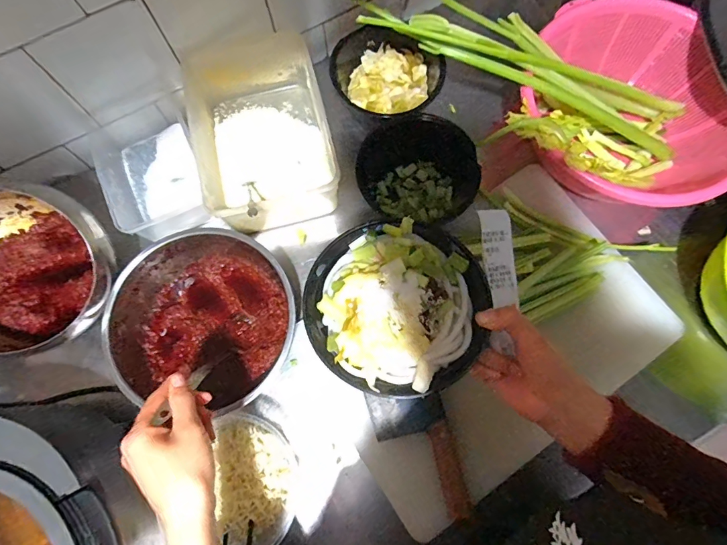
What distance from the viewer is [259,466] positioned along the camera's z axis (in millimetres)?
508

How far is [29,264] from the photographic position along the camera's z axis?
579mm

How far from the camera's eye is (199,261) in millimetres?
608

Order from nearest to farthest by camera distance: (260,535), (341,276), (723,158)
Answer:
(341,276) → (260,535) → (723,158)

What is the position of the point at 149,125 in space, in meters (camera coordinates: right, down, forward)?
(-0.358, -0.246, 0.683)

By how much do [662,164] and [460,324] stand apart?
0.505 metres

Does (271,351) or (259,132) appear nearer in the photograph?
(271,351)

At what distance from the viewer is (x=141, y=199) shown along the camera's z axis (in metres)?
0.661

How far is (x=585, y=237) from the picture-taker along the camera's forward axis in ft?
2.005

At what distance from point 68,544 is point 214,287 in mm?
326

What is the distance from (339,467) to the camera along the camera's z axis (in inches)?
21.84

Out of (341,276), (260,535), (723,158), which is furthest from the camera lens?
(723,158)

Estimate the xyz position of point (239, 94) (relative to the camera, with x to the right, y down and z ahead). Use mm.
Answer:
(-211, -304, 696)

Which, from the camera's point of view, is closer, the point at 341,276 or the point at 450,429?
the point at 341,276

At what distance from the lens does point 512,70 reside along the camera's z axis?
0.542 meters

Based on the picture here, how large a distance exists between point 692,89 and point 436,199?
1.464 feet

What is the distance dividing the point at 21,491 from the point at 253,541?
0.251 meters

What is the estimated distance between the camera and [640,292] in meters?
0.595

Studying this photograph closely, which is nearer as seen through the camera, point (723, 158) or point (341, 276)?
point (341, 276)

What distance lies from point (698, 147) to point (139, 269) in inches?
33.70

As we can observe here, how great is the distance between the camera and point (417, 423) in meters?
0.538

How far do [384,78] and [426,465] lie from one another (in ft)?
1.920

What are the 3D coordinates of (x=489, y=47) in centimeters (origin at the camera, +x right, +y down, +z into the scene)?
(16.2, -28.7, 52.2)
